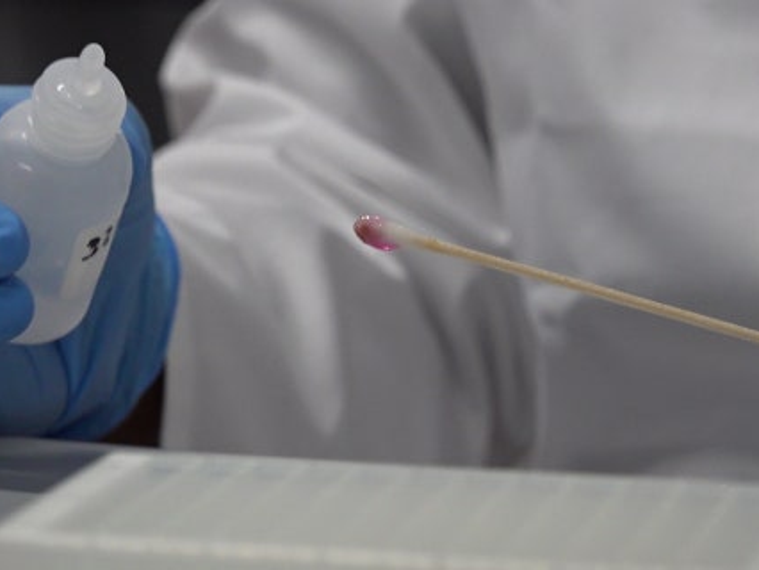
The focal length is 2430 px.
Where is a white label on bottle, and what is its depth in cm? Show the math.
Position in the image: (88, 259)
Opposite edges: (68, 296), (107, 221)
Size in the image = sqrt((107 - 68)^2 + (296 - 221)^2) = 85 px
Physical size ≈ 2.1 cm
Distance from the camera = focal length * physical size / size in the image = 2430 * 2.1 / 85 = 60.0 cm
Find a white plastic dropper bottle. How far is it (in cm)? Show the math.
Position in the image: (63, 184)
Opposite edges: (48, 341), (70, 59)
Size in the image = sqrt((70 - 48)^2 + (341 - 59)^2) = 283 px
Physical size ≈ 6.7 cm
Distance from the camera = focal length * physical size / size in the image = 2430 * 6.7 / 283 = 57.5 cm
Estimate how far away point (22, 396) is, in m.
0.648
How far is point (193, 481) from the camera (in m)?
0.466
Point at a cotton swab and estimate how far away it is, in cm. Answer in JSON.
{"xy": [410, 237], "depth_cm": 51.6}
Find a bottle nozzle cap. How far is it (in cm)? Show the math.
Position in the image: (79, 104)
Opposite edges: (72, 155), (88, 45)
Size in the image = sqrt((88 - 72)^2 + (155 - 45)^2) = 111 px
Physical size ≈ 2.6 cm
Distance from the camera = focal length * physical size / size in the image = 2430 * 2.6 / 111 = 56.9 cm
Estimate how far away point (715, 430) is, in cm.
75.0
